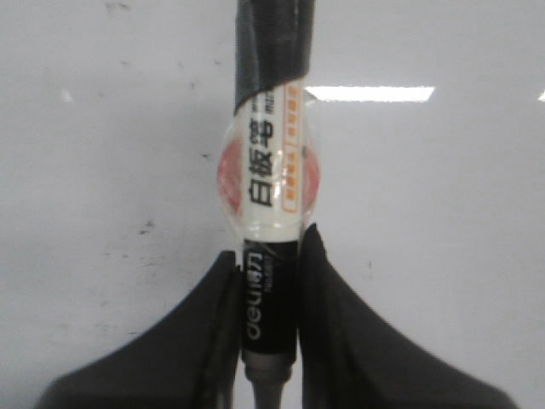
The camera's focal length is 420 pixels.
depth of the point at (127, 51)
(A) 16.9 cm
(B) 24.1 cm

(A) 16.9 cm

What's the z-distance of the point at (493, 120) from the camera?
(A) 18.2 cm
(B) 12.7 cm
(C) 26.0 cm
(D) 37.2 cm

(A) 18.2 cm

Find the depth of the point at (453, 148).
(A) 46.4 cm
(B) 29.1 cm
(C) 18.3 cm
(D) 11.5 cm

(C) 18.3 cm

